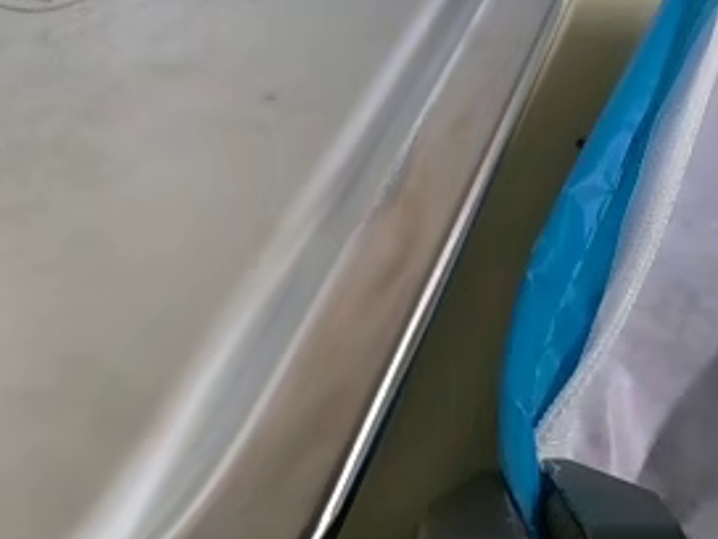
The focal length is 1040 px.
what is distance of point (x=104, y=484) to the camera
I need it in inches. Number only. 4.5
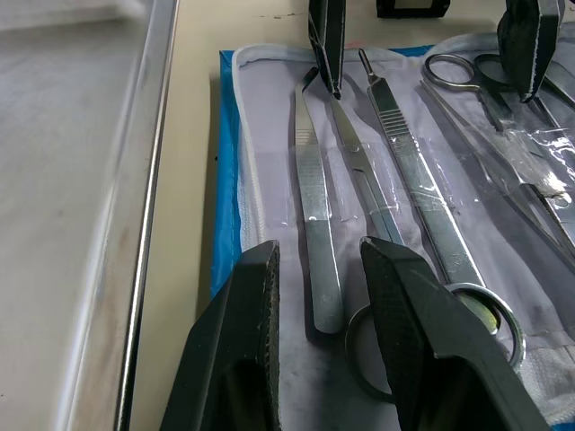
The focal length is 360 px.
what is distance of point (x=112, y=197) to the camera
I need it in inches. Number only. 5.0
